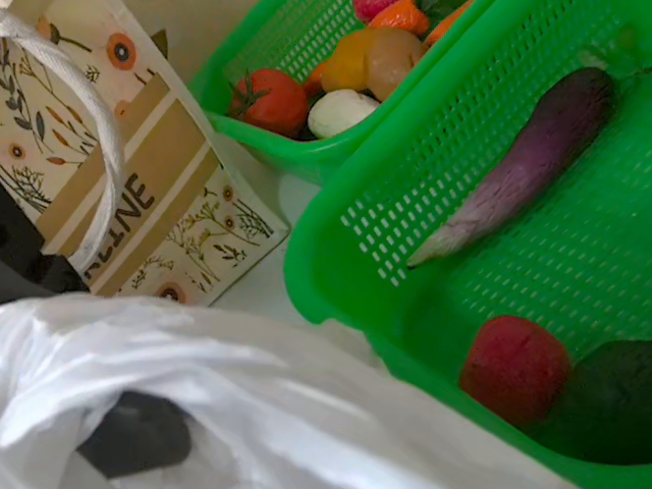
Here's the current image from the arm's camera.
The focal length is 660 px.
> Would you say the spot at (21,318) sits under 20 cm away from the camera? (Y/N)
Y
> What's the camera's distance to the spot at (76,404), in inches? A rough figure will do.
4 in, roughly.
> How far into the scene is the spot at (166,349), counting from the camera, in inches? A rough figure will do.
Close to 4 in.
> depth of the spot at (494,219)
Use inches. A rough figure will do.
19 in from the camera.
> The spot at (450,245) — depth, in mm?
Roughly 475 mm from the viewpoint.
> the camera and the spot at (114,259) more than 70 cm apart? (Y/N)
N
